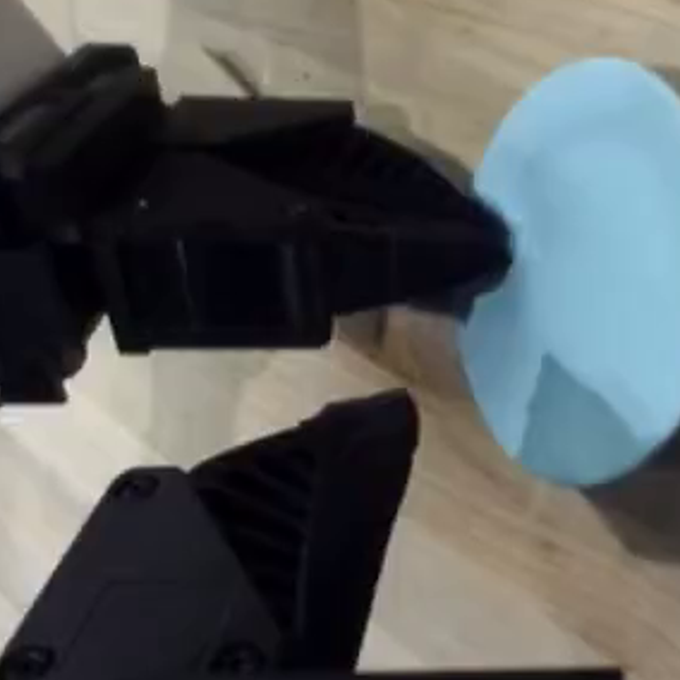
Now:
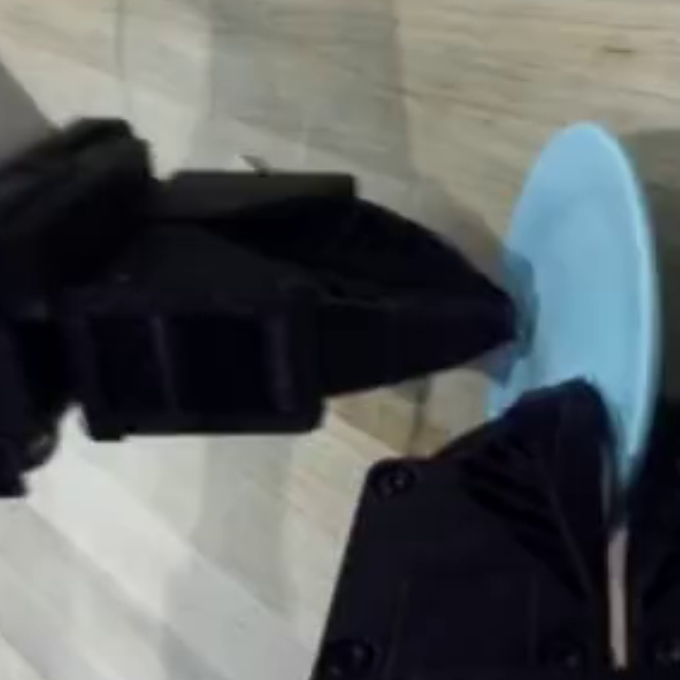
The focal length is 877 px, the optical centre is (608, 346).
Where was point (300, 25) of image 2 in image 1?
out of view
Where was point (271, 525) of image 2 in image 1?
[228, 424]
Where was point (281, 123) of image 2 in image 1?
[251, 20]
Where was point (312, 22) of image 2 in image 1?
out of view
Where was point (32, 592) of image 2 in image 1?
out of view
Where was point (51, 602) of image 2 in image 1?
out of view
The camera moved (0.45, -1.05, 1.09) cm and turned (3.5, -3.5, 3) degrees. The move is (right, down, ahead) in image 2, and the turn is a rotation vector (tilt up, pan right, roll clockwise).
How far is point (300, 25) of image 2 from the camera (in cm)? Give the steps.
In image 1: out of view, so can't triangulate
Depth ≈ 32.0 cm
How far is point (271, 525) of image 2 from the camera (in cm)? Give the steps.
In image 1: (228, 424)
Lens distortion: small
Without the rotation = (228, 424) rotated by (-3.5, 3.5, -3) degrees = (293, 494)
Shift in y = 494 - 525 = -31 px
Pixels from centre = 494 - 346 = 148 px
Depth = (focal length · move down - pixels from centre · move ahead) / shift = (877 · (-1.05) - 148 · 1.09) / (-31) = (-920.85 - 161.32) / (-31) = -1082.17 / (-31) = 34.9 cm
